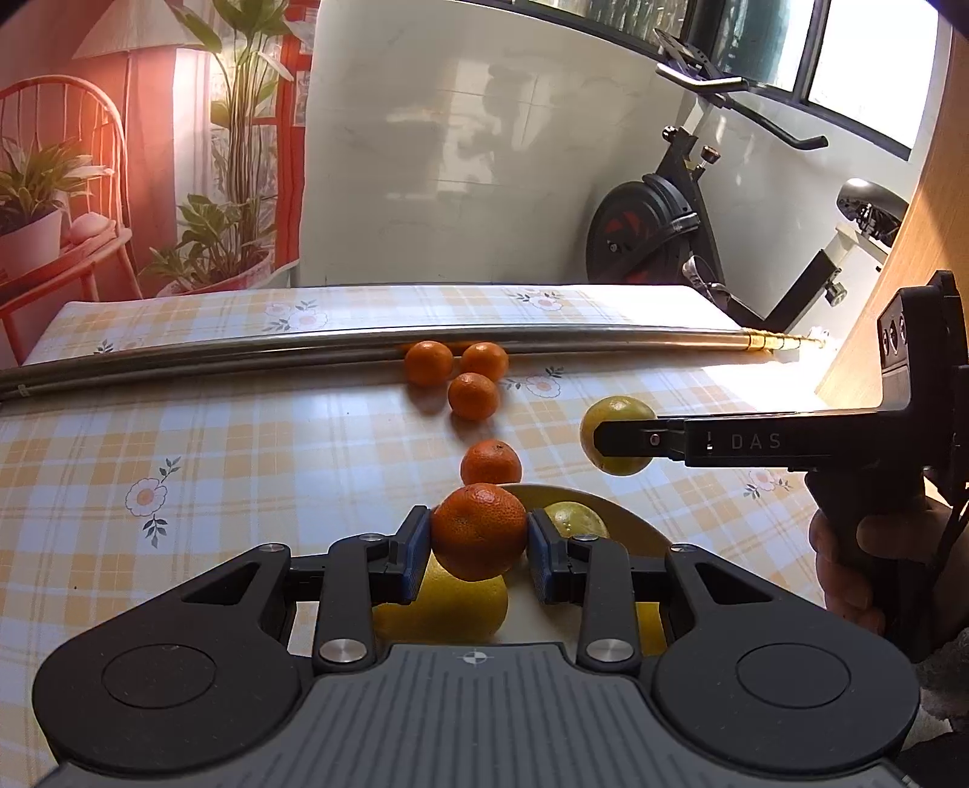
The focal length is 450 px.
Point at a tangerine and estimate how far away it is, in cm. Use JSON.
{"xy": [479, 531], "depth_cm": 13.8}
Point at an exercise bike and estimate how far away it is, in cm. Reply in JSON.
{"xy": [651, 233], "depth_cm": 120.8}
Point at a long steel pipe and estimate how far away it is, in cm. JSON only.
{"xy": [348, 346], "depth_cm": 35.4}
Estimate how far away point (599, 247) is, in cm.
143.4
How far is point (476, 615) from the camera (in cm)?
18.2
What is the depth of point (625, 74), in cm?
118.6
